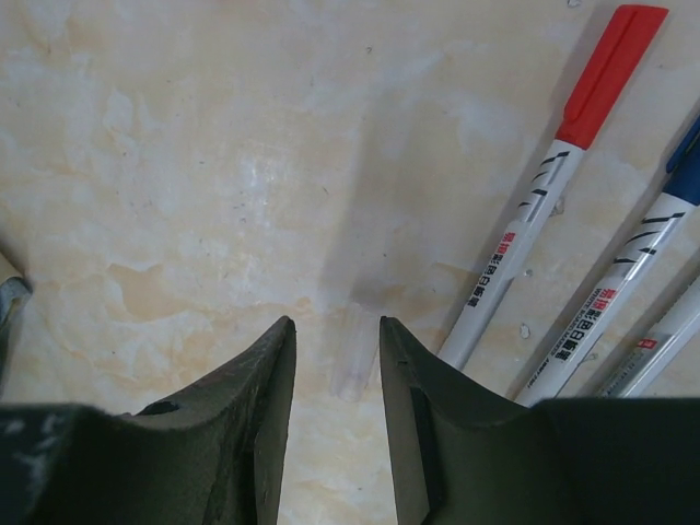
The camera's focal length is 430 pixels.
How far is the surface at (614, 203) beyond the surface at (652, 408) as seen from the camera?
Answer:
about 4.2 inches
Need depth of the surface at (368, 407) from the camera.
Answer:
about 7.3 inches
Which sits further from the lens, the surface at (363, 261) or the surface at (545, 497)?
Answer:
the surface at (363, 261)
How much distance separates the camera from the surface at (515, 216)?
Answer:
about 5.6 inches
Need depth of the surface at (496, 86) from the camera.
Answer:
about 5.5 inches
